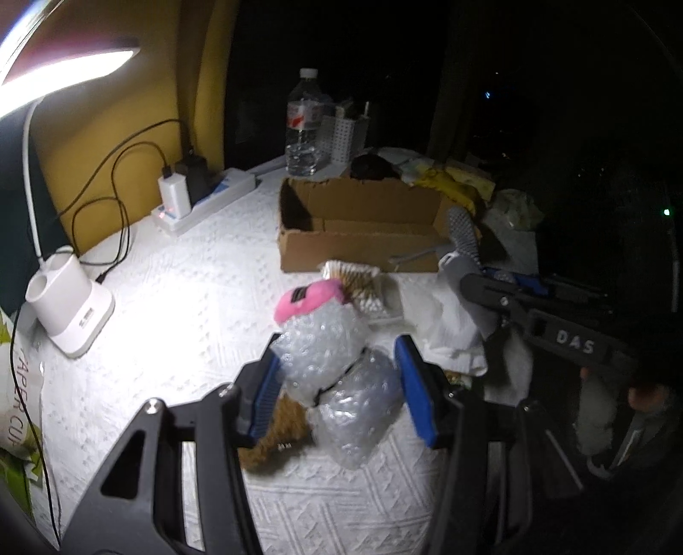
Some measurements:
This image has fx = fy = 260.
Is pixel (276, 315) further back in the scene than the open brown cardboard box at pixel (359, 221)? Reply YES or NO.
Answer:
NO
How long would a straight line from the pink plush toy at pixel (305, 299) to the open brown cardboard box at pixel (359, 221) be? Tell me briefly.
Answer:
Estimated: 215 mm.
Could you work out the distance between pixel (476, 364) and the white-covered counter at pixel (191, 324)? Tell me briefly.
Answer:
About 285 mm, straight-line.
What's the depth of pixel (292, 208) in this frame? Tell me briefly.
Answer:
Around 373 mm.
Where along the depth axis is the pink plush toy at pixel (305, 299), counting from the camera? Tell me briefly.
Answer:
About 234 mm from the camera.
